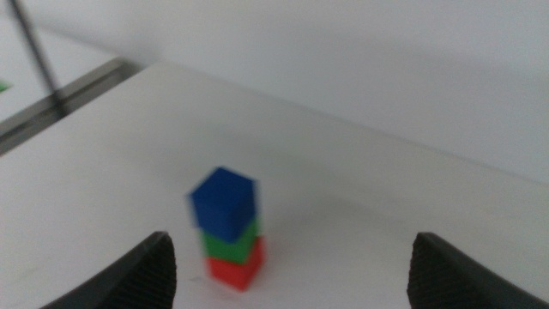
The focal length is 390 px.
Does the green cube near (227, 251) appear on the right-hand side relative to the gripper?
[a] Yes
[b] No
[b]
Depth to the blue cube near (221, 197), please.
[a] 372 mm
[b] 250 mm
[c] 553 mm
[a]
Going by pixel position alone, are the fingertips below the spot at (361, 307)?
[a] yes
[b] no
[b]
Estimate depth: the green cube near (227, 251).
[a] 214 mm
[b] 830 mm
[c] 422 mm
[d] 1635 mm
[c]
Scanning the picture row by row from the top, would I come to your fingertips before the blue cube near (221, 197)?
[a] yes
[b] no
[b]
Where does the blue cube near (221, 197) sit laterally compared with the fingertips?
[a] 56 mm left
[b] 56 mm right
[a]
